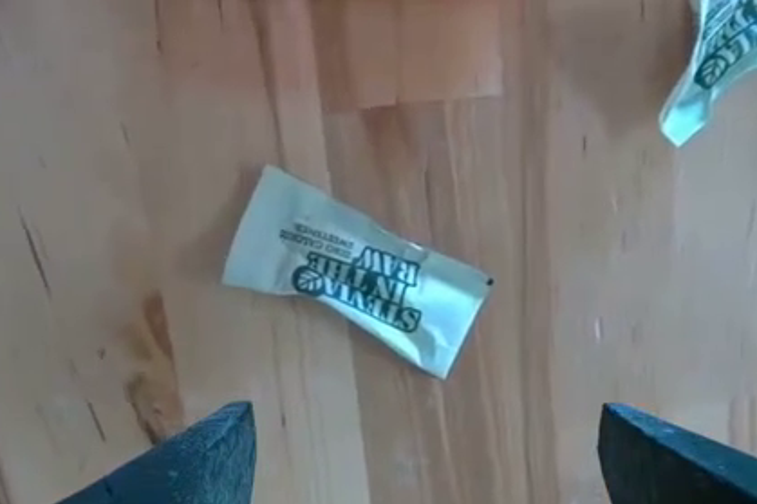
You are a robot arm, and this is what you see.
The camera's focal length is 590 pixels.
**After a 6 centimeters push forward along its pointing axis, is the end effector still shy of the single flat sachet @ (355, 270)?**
Nope.

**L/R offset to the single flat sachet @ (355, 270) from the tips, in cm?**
Roughly 1.7 centimeters left for the single flat sachet @ (355, 270).

